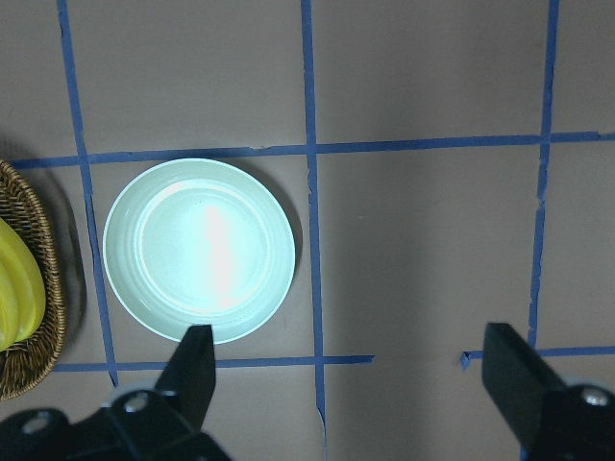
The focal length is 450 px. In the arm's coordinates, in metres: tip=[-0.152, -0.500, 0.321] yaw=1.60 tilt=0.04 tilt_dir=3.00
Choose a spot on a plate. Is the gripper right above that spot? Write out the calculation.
Plate: at (199, 244)
Spot straight below the gripper: (331, 213)
Gap right in the image ≈ -0.141 m
Gap up in the image ≈ -0.030 m
Image right, in the arm's axes = (cos(yaw), sin(yaw)) = (cos(1.60), sin(1.60)) = (-0.029, 1.000)
Image up, in the arm's axes = (-sin(yaw), cos(yaw)) = (-1.000, -0.029)
Move = gap right * image right + gap up * image up = -0.141 * (-0.029, 1.000) + (-0.030) * (-1.000, -0.029) = (0.034, -0.140) m
Goal = tip + move = (-0.152, -0.500) + (0.034, -0.140) = (-0.118, -0.640) m
Distance to move = sqrt(0.034^2 + (-0.140)^2) = 0.144 m
Lined up (within 0.02 m)? 0.144 >= 0.02, so no
